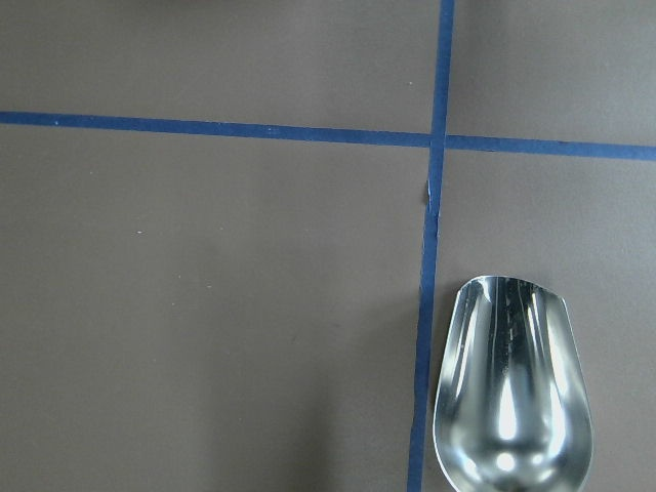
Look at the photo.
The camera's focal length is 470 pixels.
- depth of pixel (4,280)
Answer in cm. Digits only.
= 36.0
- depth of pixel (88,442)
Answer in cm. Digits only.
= 35.0
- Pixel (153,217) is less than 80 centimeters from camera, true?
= yep
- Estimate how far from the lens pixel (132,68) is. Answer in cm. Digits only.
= 36.1
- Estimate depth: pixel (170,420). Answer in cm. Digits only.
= 34.7
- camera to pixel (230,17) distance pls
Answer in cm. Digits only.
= 35.7
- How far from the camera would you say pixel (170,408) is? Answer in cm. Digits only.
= 34.7
